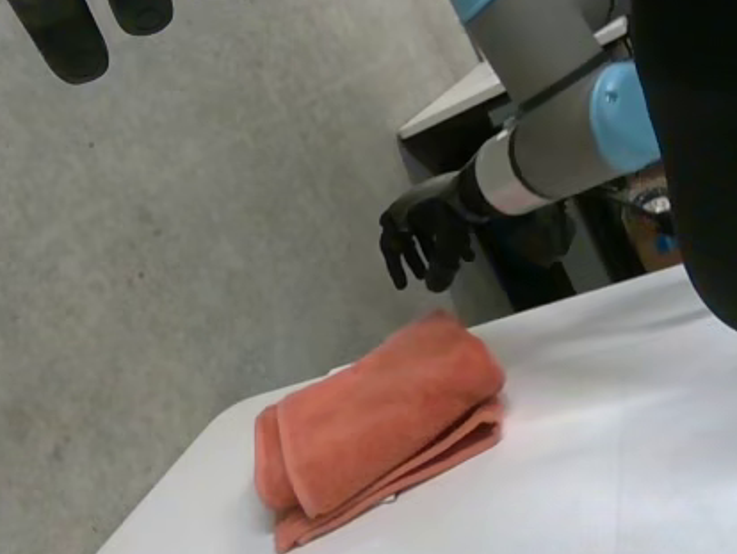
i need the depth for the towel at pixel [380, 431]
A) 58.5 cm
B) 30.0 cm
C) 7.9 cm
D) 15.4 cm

A

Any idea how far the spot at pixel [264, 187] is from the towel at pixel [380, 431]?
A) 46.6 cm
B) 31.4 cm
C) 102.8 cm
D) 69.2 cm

D

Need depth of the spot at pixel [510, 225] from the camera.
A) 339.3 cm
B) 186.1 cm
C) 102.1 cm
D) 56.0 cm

D

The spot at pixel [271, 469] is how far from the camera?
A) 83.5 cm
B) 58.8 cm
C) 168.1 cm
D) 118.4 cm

B

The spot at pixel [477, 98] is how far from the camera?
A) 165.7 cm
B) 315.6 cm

A

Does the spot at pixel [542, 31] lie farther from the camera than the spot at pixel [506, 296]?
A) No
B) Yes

A

